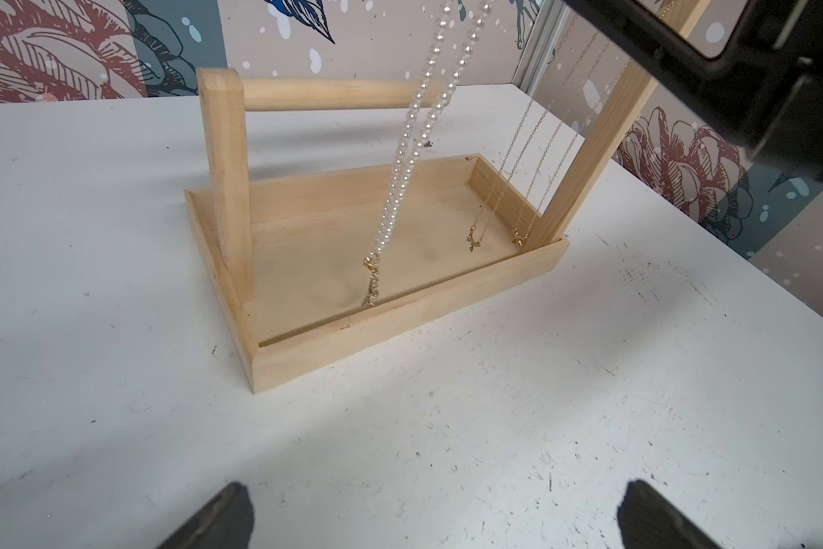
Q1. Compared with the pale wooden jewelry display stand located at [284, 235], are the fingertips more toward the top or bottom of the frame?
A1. bottom

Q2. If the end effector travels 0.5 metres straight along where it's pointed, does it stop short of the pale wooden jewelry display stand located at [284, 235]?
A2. no

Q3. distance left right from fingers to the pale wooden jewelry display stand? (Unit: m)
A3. 0.128 to the left

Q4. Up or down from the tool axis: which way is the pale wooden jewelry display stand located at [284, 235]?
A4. down

